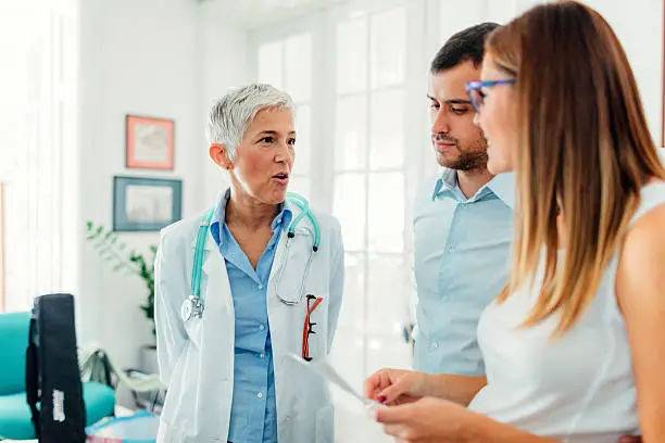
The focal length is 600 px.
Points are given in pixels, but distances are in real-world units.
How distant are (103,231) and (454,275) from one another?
2.88m

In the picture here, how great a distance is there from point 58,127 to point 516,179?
3.67 metres

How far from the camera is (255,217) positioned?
187cm

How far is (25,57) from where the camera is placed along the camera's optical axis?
4.32 m

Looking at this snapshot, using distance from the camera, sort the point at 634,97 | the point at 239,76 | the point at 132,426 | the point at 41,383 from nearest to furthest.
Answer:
the point at 634,97
the point at 41,383
the point at 132,426
the point at 239,76

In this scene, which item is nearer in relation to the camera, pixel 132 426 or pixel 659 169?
pixel 659 169

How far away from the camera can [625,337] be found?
2.72ft

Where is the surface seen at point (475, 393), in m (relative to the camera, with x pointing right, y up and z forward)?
(0.30, -0.37, 1.29)

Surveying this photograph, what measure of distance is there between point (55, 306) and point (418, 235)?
4.84ft

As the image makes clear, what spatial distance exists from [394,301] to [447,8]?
154 cm

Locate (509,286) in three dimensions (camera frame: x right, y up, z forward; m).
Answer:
(0.31, -0.11, 1.04)

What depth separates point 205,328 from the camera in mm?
1671

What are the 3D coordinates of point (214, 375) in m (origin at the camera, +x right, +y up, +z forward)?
(-0.32, -0.42, 1.66)

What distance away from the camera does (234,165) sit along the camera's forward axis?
6.01ft

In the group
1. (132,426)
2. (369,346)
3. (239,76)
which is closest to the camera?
(132,426)

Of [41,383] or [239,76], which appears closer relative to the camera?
[41,383]

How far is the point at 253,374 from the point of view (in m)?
1.68

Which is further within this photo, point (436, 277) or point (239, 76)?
point (239, 76)

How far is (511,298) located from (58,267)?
11.8 feet

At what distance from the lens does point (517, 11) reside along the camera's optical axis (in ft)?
8.55

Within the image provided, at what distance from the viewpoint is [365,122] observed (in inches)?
138

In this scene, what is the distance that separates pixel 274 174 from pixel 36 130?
3.09 meters

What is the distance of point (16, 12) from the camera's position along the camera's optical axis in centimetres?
429
